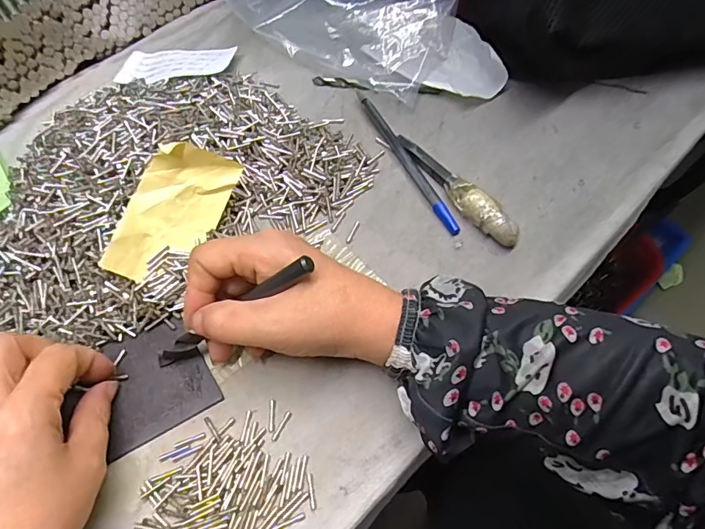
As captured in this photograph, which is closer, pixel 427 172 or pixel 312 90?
pixel 427 172

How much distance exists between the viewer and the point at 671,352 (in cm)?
21.2

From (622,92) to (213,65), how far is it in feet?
1.060

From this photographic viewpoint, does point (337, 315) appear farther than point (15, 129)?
No

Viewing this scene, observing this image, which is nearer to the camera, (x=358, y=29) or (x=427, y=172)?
(x=427, y=172)

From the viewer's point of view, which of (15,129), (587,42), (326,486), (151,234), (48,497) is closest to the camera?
(48,497)

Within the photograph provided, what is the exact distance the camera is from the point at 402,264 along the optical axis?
305 mm

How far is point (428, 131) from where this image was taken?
350mm

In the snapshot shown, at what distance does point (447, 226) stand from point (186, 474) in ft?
0.713

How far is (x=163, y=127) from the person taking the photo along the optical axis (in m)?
0.324

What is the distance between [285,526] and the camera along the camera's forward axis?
0.239 metres

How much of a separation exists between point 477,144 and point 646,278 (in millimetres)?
824

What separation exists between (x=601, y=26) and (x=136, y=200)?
343mm

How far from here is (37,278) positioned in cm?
28.7

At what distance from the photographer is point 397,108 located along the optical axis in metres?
0.361

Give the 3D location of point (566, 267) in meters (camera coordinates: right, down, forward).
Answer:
(0.138, 0.002, 0.298)

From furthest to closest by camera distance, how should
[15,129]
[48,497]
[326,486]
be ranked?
[15,129], [326,486], [48,497]

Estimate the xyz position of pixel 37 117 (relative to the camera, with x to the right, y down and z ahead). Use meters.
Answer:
(-0.250, -0.117, 0.366)

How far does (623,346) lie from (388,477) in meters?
0.136

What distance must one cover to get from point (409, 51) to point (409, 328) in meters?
0.243

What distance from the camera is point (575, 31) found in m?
0.314

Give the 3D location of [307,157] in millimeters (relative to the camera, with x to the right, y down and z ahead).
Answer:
(-32, -76, 327)

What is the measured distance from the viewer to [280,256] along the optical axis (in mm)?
231
